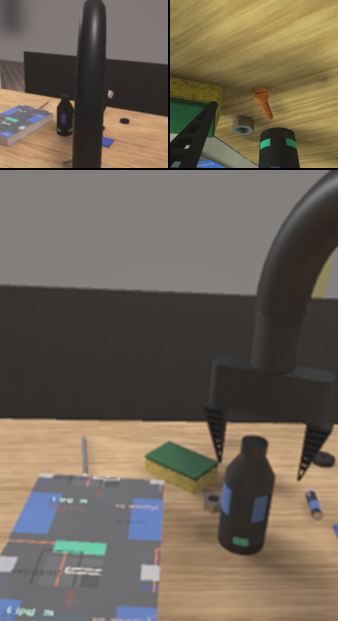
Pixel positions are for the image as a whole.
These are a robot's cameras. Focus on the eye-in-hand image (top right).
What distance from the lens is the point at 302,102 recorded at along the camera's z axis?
5.66 inches

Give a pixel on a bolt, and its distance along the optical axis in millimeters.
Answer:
(262,98), 121 millimeters

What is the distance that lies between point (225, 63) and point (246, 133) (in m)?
0.110

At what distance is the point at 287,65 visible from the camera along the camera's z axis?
109 mm

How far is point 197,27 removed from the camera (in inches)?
3.65

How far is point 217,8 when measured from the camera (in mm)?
82

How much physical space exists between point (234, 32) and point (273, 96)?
0.081m

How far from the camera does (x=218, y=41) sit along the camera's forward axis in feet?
0.324

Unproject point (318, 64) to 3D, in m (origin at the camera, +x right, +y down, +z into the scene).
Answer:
(0.059, -0.018, 0.104)

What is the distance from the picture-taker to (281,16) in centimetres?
8.0

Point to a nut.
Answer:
(243, 123)

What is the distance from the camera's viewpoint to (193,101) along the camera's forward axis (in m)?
0.116

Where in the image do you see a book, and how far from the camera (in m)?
[210,167], 0.233 m

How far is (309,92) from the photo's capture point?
0.431 feet

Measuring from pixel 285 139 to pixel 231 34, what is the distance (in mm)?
156

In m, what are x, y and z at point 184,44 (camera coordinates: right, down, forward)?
(-0.055, -0.032, 0.104)
